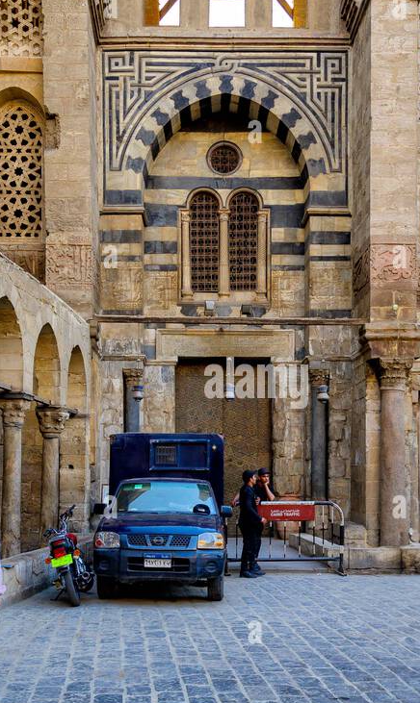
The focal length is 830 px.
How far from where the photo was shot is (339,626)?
893cm

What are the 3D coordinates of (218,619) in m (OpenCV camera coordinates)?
(0.09, 3.07, 9.30)

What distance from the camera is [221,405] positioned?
19.0 meters

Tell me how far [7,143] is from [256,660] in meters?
13.9

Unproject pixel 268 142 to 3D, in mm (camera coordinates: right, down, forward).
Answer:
(1351, -4741, 19508)

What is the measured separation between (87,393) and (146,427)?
218 cm

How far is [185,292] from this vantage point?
19.0 m

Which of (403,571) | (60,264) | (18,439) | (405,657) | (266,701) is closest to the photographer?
(266,701)

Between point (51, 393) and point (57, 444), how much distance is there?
87cm

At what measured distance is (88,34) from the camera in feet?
56.6

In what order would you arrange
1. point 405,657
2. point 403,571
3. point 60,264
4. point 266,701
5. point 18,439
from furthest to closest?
1. point 60,264
2. point 403,571
3. point 18,439
4. point 405,657
5. point 266,701

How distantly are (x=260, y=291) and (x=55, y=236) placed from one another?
4810 millimetres

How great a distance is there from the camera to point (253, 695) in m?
5.95

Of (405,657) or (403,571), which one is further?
(403,571)

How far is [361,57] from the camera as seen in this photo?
17.6 metres

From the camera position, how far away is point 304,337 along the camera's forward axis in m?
18.4

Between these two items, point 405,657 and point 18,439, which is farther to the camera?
point 18,439

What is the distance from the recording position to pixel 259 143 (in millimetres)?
19485

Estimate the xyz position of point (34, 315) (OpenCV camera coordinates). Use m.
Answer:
(-2.67, -0.52, 12.97)

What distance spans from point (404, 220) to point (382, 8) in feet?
13.9

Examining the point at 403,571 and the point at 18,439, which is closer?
the point at 18,439

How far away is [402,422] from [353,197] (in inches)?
211

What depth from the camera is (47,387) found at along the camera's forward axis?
14217 mm
